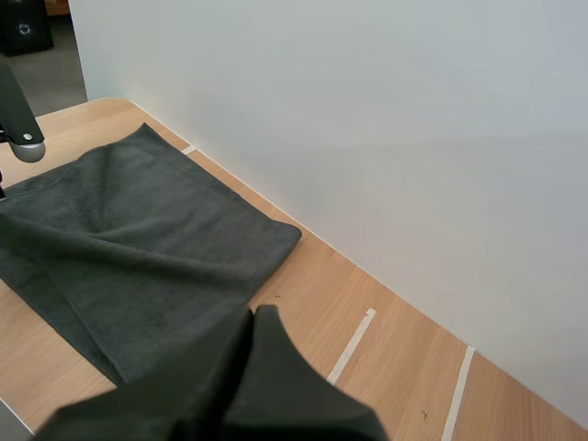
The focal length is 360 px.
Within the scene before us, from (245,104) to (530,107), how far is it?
0.389 meters

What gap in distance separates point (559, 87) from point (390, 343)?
0.384m

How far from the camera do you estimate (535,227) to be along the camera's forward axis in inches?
16.50

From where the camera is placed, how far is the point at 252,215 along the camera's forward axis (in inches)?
24.23

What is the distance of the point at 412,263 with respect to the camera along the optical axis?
54.9 cm

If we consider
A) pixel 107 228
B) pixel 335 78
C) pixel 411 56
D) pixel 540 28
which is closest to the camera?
pixel 540 28

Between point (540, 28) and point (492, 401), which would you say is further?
point (492, 401)

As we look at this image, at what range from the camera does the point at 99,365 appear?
0.401 meters

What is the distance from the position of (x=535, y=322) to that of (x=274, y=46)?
20.59 inches

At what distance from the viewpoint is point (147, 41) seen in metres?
0.617

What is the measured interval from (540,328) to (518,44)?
14.54 inches

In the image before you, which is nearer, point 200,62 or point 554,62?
point 554,62

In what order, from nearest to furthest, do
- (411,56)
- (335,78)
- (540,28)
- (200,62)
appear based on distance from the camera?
(540,28), (411,56), (335,78), (200,62)

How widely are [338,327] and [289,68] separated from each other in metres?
0.377

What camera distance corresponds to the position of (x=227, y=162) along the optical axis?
0.666 m

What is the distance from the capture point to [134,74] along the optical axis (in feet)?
2.247

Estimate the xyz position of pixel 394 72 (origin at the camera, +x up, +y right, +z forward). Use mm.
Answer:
(178, 113, 414)

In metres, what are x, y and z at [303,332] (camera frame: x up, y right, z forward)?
(-0.154, 0.008, 0.507)

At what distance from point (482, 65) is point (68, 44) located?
232.8cm

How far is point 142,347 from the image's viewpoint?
0.424 metres

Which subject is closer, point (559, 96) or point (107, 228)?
point (559, 96)

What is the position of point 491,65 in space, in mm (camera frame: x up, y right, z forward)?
(161, 197, 358)

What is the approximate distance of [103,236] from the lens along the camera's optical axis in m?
0.504
